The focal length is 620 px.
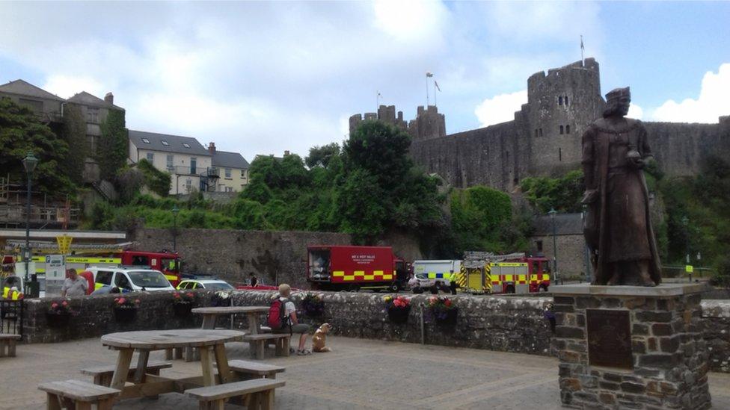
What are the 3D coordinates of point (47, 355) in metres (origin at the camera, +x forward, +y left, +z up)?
(10.41, 5.34, -2.53)

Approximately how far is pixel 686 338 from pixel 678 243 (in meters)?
49.3

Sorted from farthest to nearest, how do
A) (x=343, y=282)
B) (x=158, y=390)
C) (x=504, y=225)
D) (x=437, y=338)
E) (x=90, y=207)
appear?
(x=504, y=225)
(x=90, y=207)
(x=343, y=282)
(x=437, y=338)
(x=158, y=390)

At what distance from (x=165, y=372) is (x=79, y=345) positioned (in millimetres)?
3980

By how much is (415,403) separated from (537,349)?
12.6ft

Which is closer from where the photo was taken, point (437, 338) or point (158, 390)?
point (158, 390)

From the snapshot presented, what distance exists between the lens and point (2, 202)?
3722 cm

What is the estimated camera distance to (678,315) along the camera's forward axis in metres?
5.96

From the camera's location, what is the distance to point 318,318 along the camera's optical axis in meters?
12.7

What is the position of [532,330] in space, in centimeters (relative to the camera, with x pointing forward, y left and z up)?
(984, -267, -200)

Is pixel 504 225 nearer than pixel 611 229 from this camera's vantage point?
No

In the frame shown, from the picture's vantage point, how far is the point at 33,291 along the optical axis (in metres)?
17.7

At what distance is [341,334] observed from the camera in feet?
40.8

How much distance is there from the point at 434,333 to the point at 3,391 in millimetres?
6729

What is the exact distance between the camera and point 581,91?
57.3 meters

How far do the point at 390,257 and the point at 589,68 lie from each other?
37.5m

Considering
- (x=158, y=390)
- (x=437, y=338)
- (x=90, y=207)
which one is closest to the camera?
(x=158, y=390)

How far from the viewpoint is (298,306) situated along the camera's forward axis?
1290 centimetres

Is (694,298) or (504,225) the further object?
(504,225)

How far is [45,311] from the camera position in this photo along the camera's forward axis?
11961 mm

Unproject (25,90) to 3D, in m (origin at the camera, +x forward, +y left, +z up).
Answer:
(44.59, 24.44, 8.25)

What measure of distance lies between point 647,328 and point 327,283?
2327cm

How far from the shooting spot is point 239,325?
13.3 m
